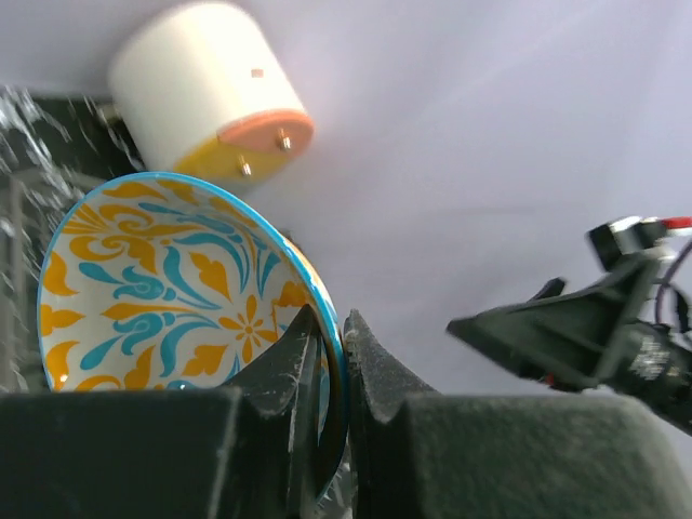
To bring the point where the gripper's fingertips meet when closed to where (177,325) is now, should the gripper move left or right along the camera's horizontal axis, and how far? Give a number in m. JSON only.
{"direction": "left", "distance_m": 0.064}

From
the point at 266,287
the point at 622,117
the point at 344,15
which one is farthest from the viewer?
the point at 344,15

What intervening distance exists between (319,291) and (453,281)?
0.566 metres

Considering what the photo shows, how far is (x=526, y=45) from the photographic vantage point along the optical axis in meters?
0.559

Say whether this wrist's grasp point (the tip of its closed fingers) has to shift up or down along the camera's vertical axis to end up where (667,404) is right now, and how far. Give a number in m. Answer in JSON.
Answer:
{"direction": "down", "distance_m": 0.085}

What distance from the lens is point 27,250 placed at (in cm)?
45.2

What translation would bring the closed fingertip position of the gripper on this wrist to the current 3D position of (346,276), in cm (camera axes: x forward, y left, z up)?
(57.6, -1.6, -0.5)

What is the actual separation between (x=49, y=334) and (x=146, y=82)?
47.4cm

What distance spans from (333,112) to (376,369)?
65.6 cm

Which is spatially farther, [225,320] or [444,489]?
[225,320]

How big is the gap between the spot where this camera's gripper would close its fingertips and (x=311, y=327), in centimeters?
3.0

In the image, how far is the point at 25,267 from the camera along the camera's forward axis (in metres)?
0.442

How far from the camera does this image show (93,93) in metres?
0.608

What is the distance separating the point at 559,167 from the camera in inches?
22.34

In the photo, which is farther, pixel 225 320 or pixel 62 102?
pixel 62 102

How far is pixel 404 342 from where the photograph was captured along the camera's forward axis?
0.704m

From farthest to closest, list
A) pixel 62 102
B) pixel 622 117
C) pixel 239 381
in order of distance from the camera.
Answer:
pixel 62 102 → pixel 622 117 → pixel 239 381

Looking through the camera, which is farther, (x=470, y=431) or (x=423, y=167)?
(x=423, y=167)

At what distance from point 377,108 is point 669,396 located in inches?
20.55

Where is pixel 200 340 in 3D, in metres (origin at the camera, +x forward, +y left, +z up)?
(0.174, 0.057, -0.032)

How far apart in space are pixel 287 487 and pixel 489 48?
653 millimetres

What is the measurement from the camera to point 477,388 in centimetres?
66.9

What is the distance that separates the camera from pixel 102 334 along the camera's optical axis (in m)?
0.167

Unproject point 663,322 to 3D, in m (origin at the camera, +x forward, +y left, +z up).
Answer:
(0.323, -0.251, -0.047)

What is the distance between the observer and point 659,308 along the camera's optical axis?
32.6 cm

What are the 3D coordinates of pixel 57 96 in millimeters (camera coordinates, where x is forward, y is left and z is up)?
(567, 380, 224)

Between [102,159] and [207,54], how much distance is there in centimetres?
21.2
